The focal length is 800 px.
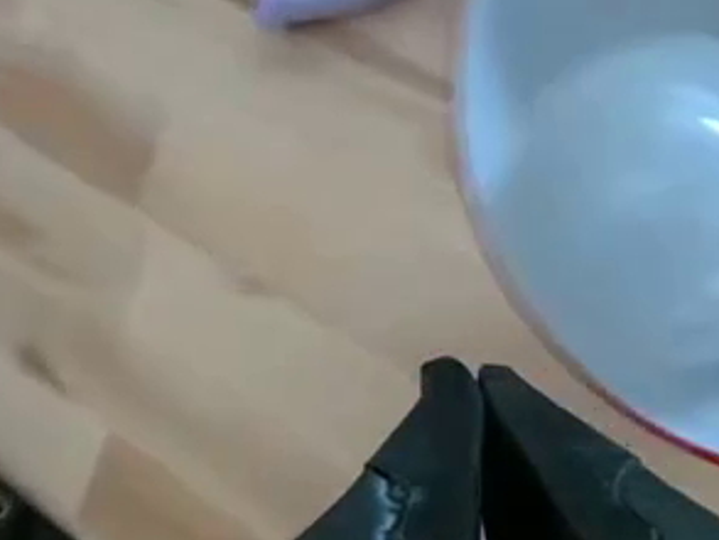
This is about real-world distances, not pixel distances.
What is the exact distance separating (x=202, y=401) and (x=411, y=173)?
12.2 cm

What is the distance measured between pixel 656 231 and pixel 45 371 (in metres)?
0.29

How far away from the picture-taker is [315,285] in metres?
0.29

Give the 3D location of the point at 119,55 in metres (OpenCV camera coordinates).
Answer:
(-0.094, -0.084, 0.318)

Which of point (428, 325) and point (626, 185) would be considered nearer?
point (626, 185)

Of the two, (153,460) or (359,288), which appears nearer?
(359,288)

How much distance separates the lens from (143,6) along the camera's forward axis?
0.31 metres

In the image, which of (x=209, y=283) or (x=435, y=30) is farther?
(x=209, y=283)

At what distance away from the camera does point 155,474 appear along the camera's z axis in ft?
1.06

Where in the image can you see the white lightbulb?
(673, 200)

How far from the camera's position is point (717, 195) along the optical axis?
0.367ft

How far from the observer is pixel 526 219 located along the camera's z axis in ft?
0.40

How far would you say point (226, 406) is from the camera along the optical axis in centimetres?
30.7

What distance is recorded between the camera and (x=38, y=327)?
34.5 centimetres

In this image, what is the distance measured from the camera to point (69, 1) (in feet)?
1.07

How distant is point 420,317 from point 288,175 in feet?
0.23

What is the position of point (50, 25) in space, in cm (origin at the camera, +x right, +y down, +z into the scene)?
(-12.6, -10.0, 33.2)

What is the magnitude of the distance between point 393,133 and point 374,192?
2.1 centimetres
